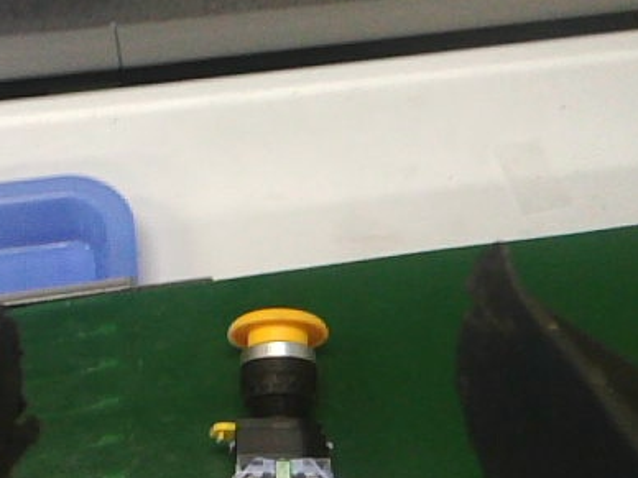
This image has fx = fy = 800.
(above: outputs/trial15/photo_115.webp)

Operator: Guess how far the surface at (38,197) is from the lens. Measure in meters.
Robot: 0.399 metres
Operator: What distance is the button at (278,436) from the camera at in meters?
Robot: 0.294 metres
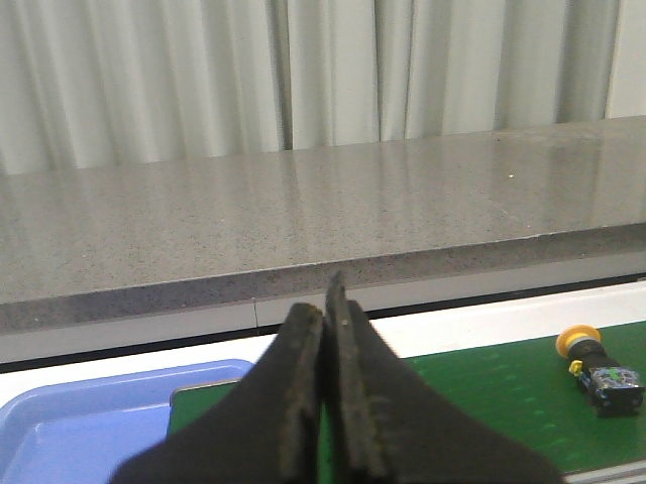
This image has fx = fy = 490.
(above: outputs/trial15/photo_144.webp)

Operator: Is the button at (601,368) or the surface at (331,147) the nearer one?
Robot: the button at (601,368)
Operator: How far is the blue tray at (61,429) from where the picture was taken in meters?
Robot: 0.510 metres
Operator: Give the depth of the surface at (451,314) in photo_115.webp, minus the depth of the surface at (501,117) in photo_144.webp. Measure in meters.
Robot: -0.896 metres
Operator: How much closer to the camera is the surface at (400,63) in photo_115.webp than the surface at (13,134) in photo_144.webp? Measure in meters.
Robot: 0.570 metres
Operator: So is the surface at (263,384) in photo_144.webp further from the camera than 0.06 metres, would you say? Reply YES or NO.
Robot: YES
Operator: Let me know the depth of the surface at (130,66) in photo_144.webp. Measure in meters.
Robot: 1.037 metres
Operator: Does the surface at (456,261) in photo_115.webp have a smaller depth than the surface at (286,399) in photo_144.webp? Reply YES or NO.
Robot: NO
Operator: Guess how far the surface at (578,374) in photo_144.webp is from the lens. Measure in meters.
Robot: 0.422 metres
